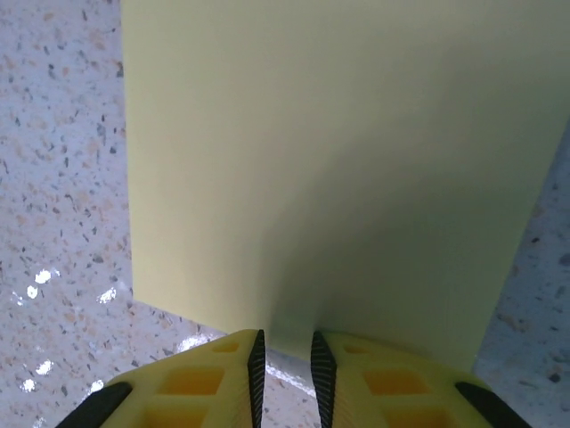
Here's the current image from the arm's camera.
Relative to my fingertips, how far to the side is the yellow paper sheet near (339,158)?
right: 0.010 meters
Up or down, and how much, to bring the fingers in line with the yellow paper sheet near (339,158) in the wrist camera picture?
up: 0.050 meters
